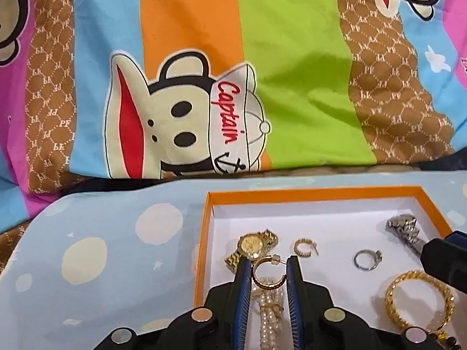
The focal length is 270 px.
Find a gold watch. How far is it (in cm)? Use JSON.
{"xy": [254, 244], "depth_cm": 20.0}
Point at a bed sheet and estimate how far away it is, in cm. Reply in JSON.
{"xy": [78, 277], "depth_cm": 17.9}
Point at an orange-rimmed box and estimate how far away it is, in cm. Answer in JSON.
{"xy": [345, 219], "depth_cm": 23.8}
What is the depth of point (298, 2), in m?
0.304
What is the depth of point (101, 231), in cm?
22.0
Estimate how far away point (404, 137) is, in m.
0.345
